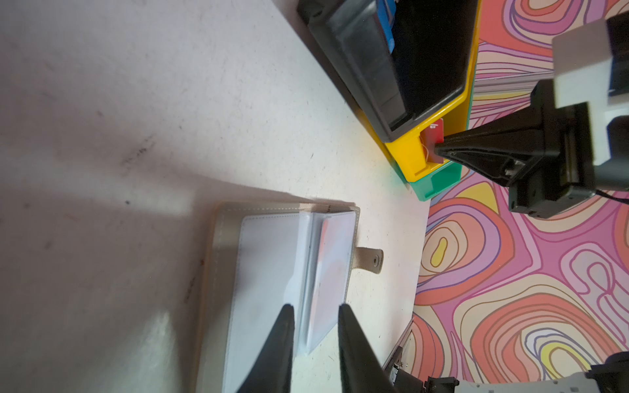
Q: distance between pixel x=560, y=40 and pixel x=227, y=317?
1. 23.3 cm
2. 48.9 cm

1

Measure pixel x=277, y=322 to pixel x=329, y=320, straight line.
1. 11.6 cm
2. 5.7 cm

1

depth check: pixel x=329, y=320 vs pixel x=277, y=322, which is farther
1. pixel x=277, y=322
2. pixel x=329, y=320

2

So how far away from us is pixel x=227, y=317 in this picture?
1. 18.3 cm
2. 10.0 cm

2

